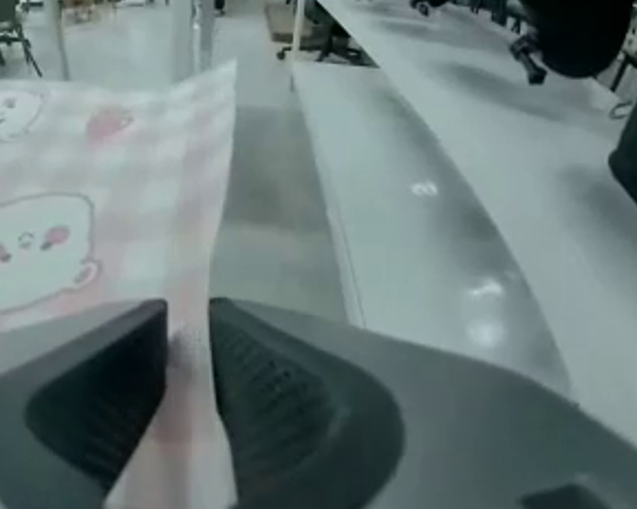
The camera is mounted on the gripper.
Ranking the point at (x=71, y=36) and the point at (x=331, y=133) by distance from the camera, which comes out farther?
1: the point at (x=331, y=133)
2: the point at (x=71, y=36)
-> 2
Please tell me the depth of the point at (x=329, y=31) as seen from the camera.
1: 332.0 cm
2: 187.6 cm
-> 2
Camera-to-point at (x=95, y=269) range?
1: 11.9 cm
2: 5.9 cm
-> 1
